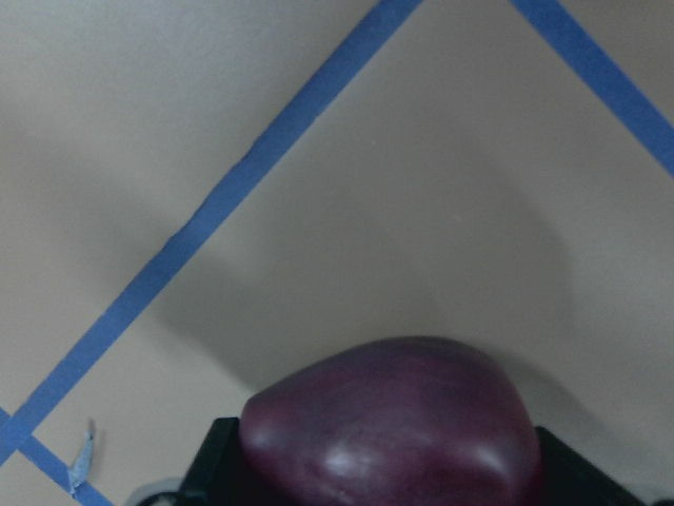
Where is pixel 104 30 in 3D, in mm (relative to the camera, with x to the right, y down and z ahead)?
(-74, -71, 154)

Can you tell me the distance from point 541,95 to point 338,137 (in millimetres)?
63

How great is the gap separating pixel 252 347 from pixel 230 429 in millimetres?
38

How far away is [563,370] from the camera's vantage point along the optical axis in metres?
0.166

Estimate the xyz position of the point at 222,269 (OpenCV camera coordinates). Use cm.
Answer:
(-4.0, 0.5, 16.7)

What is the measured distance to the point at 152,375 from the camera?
0.177 m

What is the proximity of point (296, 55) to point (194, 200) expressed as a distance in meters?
0.057

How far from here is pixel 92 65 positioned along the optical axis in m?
0.157

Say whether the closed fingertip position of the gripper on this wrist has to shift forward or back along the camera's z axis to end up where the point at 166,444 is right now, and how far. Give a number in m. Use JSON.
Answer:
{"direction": "forward", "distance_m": 0.021}

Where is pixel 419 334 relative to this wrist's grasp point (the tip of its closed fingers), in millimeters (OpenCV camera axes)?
(15, -30, 7)

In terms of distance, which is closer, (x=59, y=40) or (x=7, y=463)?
(x=59, y=40)

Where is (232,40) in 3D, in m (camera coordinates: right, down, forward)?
(-0.033, -0.067, 0.152)

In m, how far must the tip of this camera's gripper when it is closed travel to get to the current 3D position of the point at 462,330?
0.044

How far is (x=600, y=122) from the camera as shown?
149 mm

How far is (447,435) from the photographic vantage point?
14.4cm

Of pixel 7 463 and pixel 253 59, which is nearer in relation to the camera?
pixel 253 59

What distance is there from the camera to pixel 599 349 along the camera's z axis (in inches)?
6.43

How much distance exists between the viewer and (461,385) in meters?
0.153

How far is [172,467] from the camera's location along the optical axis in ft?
0.601

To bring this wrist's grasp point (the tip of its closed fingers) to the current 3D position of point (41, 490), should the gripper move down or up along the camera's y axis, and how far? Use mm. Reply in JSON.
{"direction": "down", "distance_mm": 35}

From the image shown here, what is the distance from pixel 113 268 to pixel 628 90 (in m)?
0.176

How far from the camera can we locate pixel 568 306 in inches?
6.34

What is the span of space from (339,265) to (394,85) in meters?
0.060

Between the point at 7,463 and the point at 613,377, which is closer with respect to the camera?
the point at 613,377

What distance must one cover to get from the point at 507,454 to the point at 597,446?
0.188 ft
